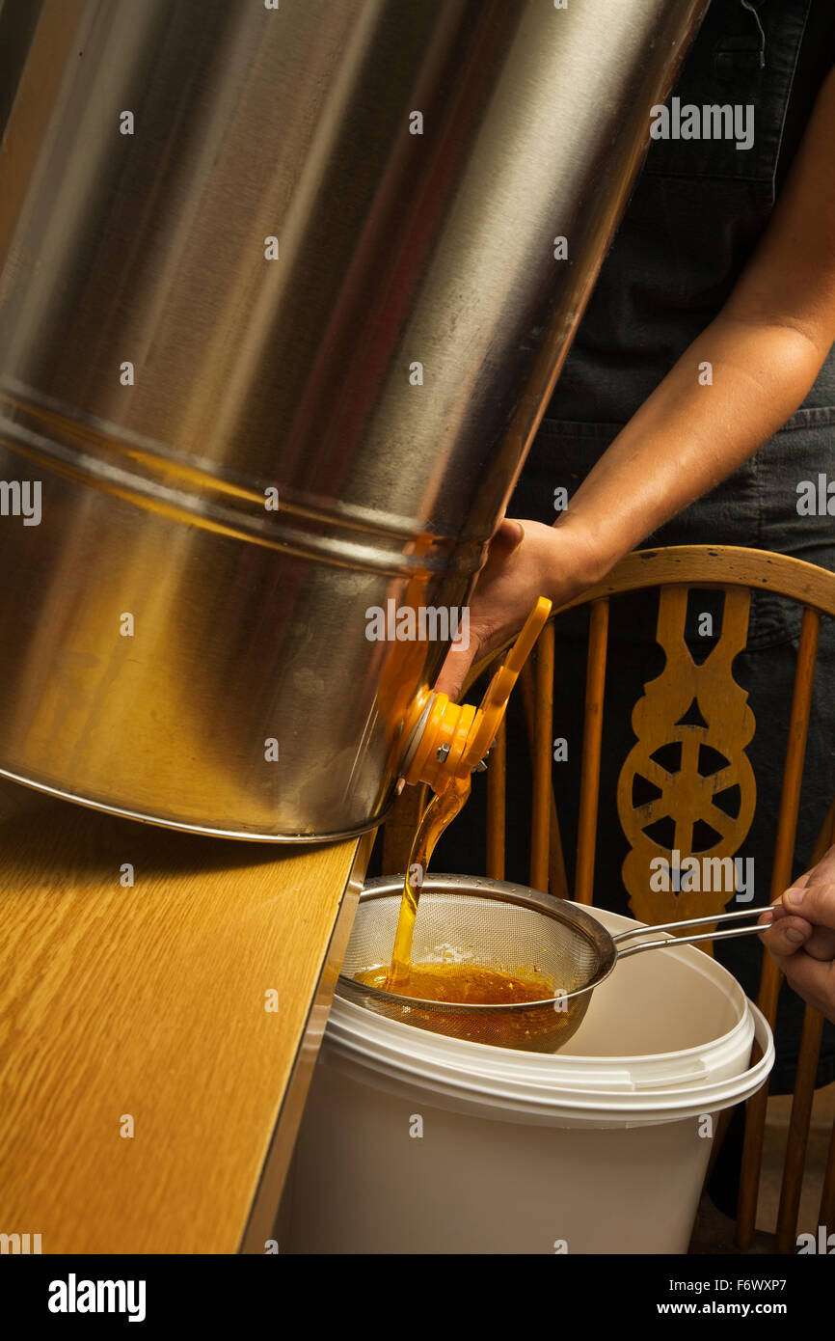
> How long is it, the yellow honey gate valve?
13.9 centimetres
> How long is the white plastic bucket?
28.8 centimetres
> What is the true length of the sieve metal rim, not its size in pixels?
19.0 centimetres
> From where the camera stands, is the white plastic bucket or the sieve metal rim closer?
the white plastic bucket
